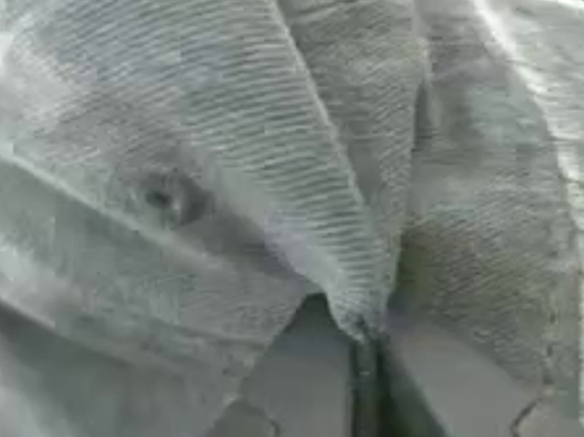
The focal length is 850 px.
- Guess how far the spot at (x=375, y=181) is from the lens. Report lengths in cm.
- Roughly 10.3 cm from the viewpoint.
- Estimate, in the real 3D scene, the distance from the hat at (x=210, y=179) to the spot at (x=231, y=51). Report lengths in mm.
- They're about 16 mm apart.
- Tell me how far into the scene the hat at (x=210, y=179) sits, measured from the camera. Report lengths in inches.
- 4.0 in, roughly.
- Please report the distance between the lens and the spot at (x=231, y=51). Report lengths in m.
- Roughly 0.100 m from the viewpoint.
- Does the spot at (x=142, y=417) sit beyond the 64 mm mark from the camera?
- yes
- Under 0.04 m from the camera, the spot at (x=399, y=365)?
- no
